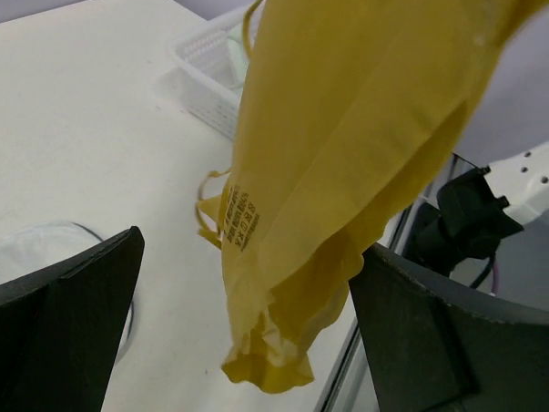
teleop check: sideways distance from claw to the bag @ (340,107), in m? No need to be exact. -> 0.03 m to the right.
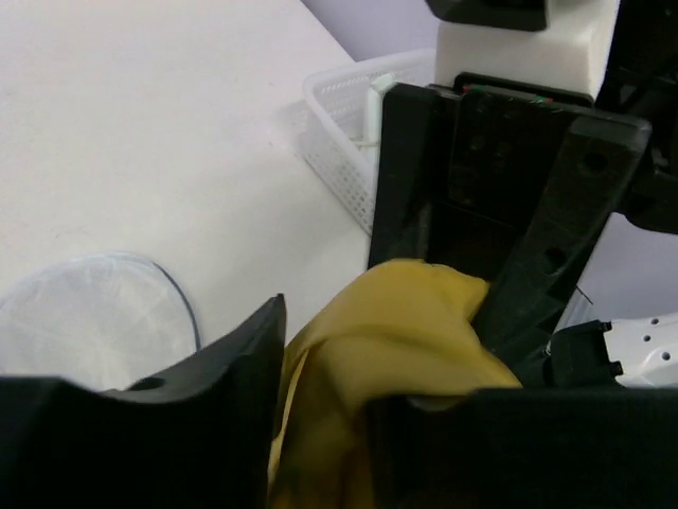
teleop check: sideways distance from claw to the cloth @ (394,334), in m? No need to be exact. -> 0.02 m to the right.
